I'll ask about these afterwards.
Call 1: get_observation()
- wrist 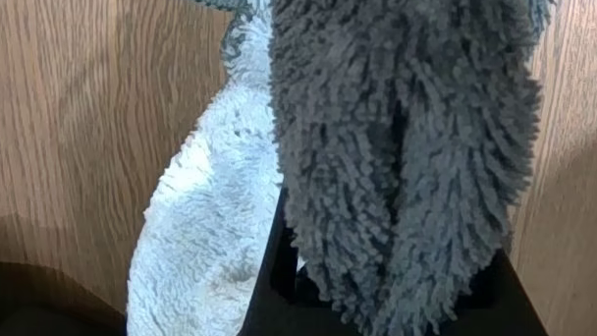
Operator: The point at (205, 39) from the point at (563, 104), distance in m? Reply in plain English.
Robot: The point at (205, 39) and the point at (563, 104) sit about 0.230 m from each other.
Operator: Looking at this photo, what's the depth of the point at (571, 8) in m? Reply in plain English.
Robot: Relative to the camera, the point at (571, 8) sits at a depth of 0.352 m.
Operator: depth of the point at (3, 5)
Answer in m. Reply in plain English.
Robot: The camera is separated from the point at (3, 5) by 0.415 m.
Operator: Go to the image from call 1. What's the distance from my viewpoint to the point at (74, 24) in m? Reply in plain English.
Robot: The distance between the lens and the point at (74, 24) is 0.414 m.
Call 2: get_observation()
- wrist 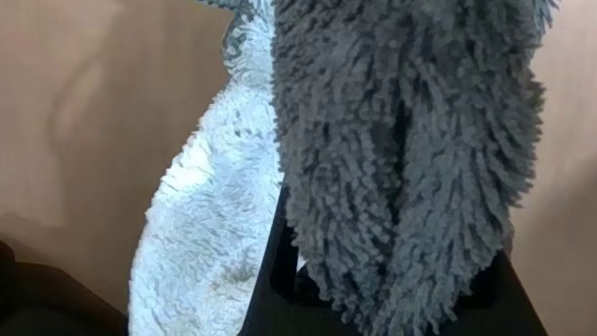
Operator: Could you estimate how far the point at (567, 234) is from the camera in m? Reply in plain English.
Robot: In camera coordinates, the point at (567, 234) has a depth of 0.482 m.
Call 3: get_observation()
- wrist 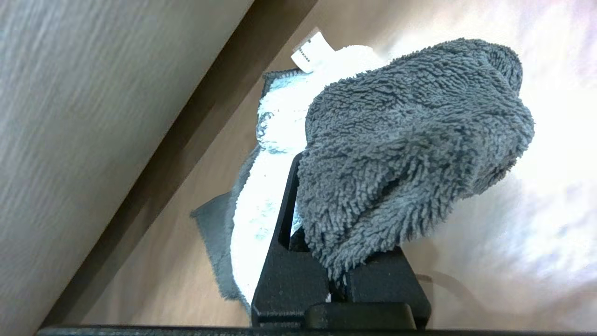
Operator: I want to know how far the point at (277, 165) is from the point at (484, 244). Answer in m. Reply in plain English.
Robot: The direct distance between the point at (277, 165) and the point at (484, 244) works out to 0.101 m.
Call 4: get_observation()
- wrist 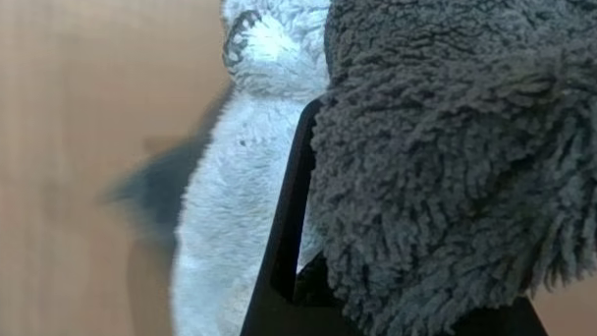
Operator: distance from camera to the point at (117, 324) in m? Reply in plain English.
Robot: In this image, the depth of the point at (117, 324) is roughly 0.217 m.
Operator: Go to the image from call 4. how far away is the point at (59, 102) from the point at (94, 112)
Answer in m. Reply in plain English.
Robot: Measured point to point, the point at (94, 112) and the point at (59, 102) are 0.012 m apart.
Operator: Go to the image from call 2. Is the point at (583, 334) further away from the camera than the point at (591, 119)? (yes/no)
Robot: Yes
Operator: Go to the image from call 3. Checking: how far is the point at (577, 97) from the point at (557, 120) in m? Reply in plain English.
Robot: The point at (577, 97) and the point at (557, 120) are 0.012 m apart.
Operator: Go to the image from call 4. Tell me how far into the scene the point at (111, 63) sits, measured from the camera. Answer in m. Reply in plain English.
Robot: The estimated depth of the point at (111, 63) from the camera is 0.197 m.
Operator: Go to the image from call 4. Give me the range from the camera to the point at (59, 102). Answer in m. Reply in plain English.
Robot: The point at (59, 102) lies at roughly 0.202 m from the camera.
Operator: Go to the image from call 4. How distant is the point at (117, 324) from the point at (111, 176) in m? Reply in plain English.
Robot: Taking depth into account, the point at (111, 176) and the point at (117, 324) are 0.051 m apart.
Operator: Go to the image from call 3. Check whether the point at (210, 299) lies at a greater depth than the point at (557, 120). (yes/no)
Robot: Yes
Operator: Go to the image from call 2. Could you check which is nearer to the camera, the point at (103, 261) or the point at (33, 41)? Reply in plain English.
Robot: Comparing the point at (103, 261) and the point at (33, 41), the smaller distance from the camera belongs to the point at (33, 41).
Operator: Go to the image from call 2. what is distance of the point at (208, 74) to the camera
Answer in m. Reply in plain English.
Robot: The z-distance from the camera to the point at (208, 74) is 0.453 m.
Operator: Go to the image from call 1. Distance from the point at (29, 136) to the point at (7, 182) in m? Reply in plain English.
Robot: The distance from the point at (7, 182) to the point at (29, 136) is 0.046 m.
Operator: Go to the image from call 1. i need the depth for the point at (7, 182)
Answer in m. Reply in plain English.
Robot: Relative to the camera, the point at (7, 182) sits at a depth of 0.478 m.
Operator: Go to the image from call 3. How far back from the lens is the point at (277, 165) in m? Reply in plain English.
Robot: The point at (277, 165) has a depth from the camera of 0.135 m.
